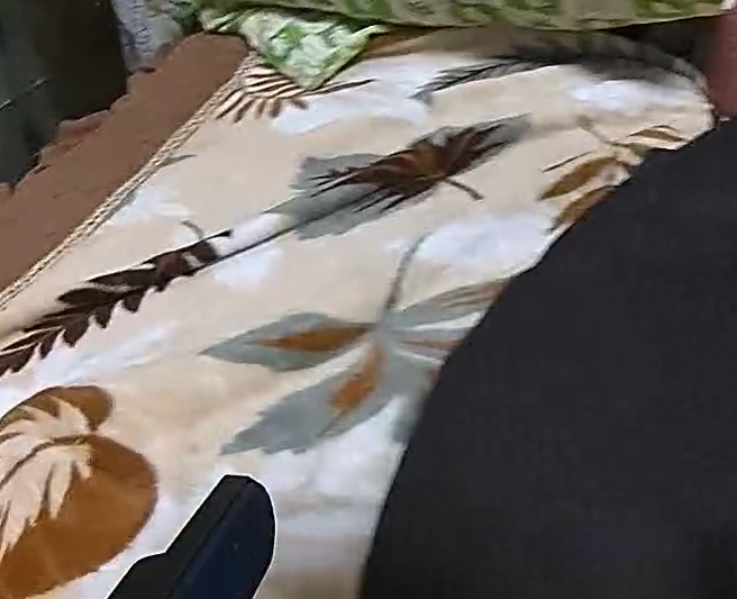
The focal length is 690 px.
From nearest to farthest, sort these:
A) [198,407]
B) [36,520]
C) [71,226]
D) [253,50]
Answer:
[36,520] → [198,407] → [71,226] → [253,50]

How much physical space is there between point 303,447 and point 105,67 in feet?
2.714

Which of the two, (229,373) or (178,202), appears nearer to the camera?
(229,373)

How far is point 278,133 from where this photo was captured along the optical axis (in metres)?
0.507

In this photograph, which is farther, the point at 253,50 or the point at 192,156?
the point at 253,50

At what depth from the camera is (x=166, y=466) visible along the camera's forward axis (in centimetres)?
27.1

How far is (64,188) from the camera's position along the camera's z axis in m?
0.497

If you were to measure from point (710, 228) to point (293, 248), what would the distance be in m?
0.249

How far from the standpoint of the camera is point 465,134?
42.5 cm

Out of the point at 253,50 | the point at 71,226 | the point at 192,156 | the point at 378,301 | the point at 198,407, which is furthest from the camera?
the point at 253,50

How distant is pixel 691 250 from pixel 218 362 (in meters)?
0.207

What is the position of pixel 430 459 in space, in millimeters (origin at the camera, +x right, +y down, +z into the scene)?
(16, 44, 187)

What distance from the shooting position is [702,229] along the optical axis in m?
0.193

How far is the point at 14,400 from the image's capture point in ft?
1.080

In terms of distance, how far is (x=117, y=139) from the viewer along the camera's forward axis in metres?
0.537

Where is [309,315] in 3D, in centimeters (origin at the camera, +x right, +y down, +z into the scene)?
(-2.8, 0.7, 32.4)

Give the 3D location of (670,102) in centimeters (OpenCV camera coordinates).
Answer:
(21.7, -14.7, 45.9)

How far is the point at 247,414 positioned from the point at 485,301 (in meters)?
0.125

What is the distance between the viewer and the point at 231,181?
47.2 cm

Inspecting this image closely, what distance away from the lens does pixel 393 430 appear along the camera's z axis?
272mm

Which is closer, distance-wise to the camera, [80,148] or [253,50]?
[80,148]

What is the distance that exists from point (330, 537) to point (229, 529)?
0.141 m

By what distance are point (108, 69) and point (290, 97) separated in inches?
20.30
